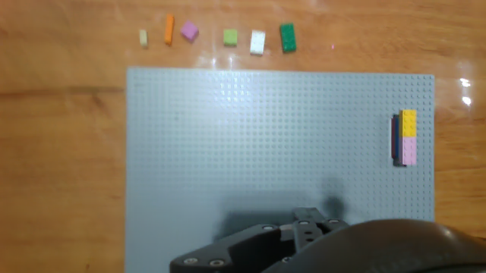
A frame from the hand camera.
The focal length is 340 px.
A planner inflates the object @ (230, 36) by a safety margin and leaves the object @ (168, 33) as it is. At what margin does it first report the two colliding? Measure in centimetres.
6 cm
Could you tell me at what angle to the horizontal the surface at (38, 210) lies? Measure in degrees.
0°
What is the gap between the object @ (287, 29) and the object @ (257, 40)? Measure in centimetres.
2 cm
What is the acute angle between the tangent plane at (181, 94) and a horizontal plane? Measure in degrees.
0°
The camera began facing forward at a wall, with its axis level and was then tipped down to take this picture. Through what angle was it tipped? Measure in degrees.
87°
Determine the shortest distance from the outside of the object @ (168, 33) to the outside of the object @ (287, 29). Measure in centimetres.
13 cm
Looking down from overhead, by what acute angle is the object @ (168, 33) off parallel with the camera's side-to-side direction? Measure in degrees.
82°
